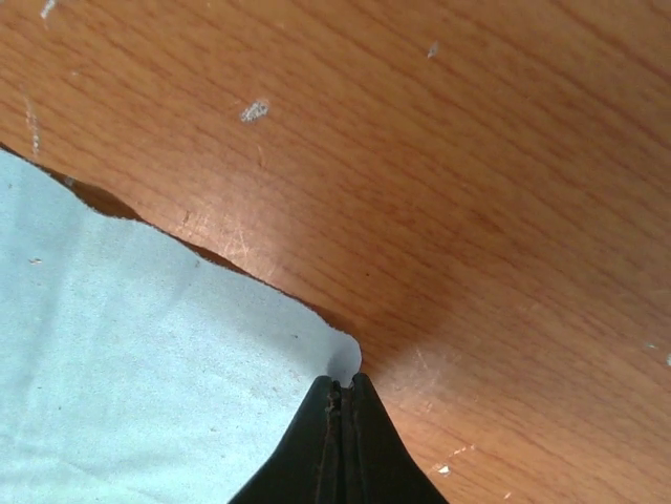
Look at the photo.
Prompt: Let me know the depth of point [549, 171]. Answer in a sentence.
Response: The photo places point [549, 171] at a depth of 0.076m.

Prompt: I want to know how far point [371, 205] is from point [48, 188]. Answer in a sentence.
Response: Going straight from point [371, 205] to point [48, 188] covers 0.070m.

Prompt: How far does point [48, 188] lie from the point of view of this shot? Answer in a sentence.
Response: The z-distance from the camera to point [48, 188] is 0.089m.

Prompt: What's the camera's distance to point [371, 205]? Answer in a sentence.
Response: The camera sees point [371, 205] at a depth of 0.083m.

